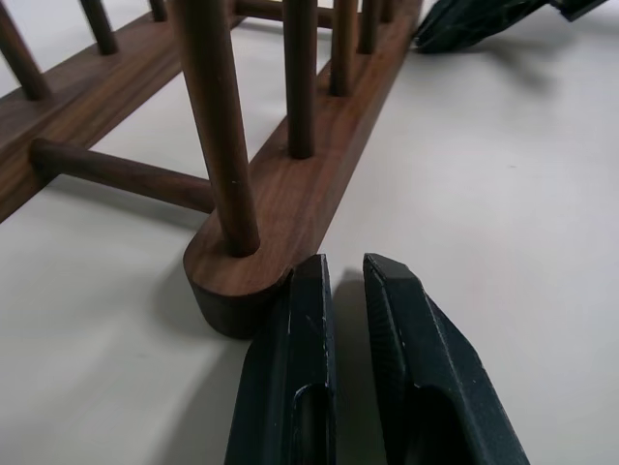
Depth-wise, which is further back, the point at <552, 447> or the point at <344, 170>?
The point at <344, 170>
What depth does the camera see the point at <37, 199> at?
12.8 centimetres
Compute the depth of the point at <204, 338> in camera coordinates.
9.6 centimetres
Give the depth of the point at <287, 132> relative to the camera.
11.3 centimetres
